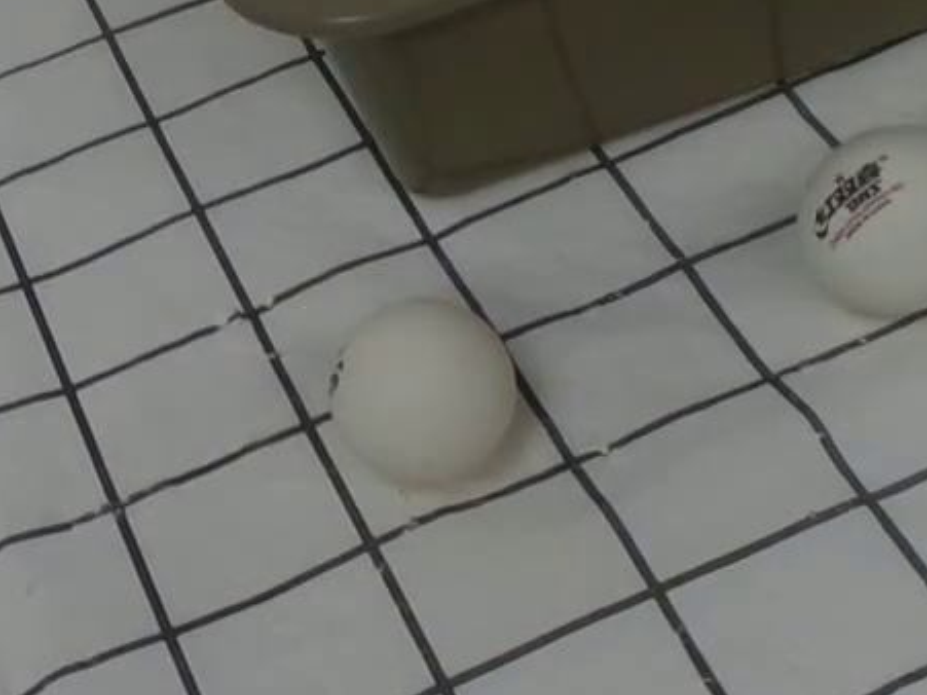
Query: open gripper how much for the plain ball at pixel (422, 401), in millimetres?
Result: Just about 39 millimetres.
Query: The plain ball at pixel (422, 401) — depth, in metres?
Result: The depth is 0.384 metres.
